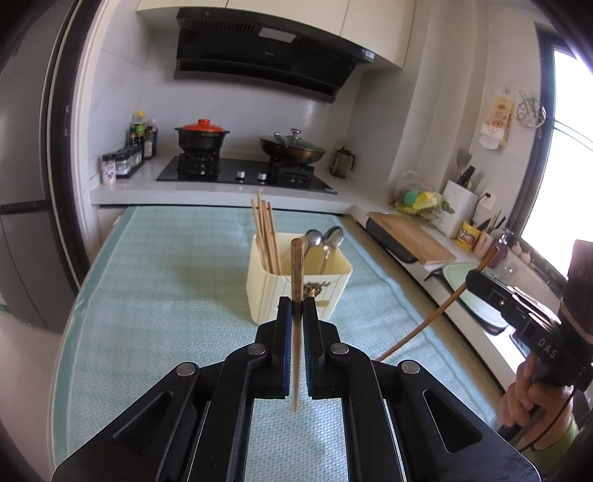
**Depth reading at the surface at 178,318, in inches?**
approx. 14.2 inches

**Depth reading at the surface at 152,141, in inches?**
approx. 36.4 inches

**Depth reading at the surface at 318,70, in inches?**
approx. 36.2 inches

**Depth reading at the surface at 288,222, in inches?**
approx. 30.3 inches

